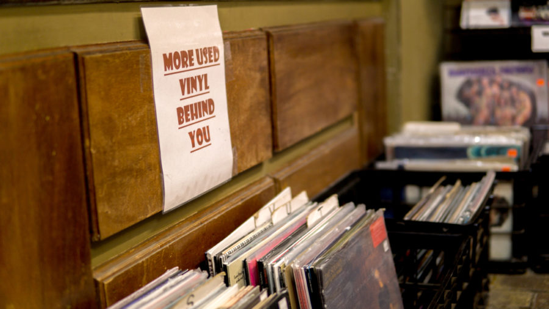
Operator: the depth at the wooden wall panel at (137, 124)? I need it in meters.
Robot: 1.32 metres
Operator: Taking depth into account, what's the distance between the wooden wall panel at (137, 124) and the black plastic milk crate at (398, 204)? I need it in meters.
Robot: 0.82 metres
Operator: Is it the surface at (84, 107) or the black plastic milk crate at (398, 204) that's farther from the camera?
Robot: the black plastic milk crate at (398, 204)
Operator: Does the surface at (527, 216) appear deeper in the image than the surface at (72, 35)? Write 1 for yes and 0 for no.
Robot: 1
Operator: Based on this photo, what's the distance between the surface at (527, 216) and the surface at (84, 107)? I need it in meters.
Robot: 1.11 metres
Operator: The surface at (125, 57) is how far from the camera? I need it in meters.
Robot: 1.29 metres
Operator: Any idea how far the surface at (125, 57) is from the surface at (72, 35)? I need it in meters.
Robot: 0.09 metres
